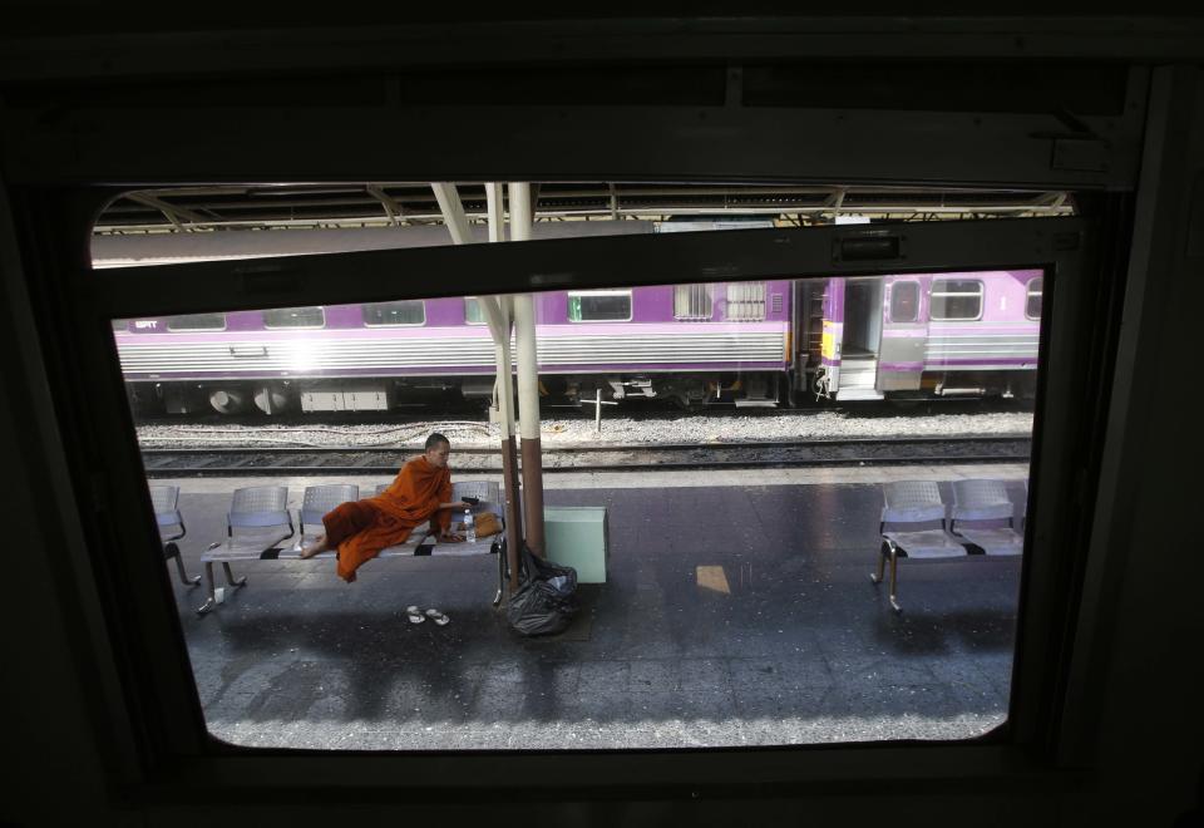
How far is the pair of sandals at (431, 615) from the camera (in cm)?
481.2
